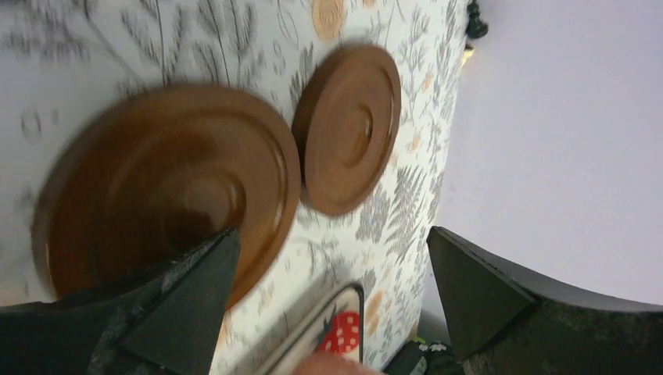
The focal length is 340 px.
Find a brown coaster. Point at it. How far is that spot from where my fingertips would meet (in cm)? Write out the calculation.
Where the fingertips would meet: pixel (332, 233), depth ≈ 14.9 cm
Brown coaster: pixel (349, 109), depth ≈ 20.2 cm
Ahead = object depth - fingertip depth = 20.2 - 14.9 = 5.3 cm
Right of the fingertips ≈ 0.9 cm
Down from the fingertips ≈ -6.7 cm
Straight-line distance = √(ahead² + right² + down²) = √(5.3² + 0.9² + (-6.7)²) = 8.6 cm
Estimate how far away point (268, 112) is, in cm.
14.7
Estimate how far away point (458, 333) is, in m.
0.113
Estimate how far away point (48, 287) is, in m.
0.105
